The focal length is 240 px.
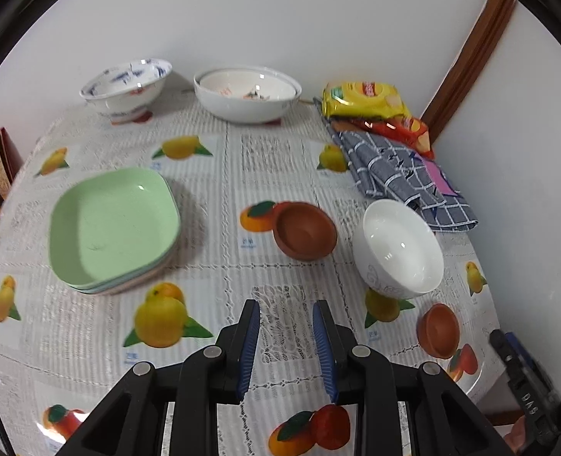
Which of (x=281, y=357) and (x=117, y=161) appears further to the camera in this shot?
(x=117, y=161)

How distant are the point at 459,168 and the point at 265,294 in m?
0.627

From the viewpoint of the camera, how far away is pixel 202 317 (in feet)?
0.649

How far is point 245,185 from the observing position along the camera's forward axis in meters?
0.300

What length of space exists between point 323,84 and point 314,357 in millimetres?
550

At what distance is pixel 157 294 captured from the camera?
19.8cm

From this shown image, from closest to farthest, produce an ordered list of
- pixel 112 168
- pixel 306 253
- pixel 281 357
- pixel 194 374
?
pixel 194 374 → pixel 281 357 → pixel 306 253 → pixel 112 168

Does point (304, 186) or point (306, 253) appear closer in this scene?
point (306, 253)

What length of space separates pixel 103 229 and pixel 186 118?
0.819 ft

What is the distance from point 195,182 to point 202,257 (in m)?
0.106

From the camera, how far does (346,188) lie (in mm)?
346

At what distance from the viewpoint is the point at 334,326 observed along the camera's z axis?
89mm

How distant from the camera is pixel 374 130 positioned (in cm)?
45.5

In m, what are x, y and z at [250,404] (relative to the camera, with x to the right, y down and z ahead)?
(-0.027, 0.151, 0.163)

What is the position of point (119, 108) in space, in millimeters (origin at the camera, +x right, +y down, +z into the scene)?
(-258, -199, 281)

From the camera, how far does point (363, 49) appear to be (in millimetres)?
407

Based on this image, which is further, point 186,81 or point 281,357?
point 186,81

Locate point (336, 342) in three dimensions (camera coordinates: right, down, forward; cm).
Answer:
(2.1, 4.2, 7.8)

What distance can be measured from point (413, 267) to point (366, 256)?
3.94 inches

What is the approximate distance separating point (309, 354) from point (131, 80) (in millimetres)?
565

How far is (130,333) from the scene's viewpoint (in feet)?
0.557

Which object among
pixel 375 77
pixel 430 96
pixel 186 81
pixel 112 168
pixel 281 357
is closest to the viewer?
pixel 281 357

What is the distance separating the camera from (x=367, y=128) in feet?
1.504
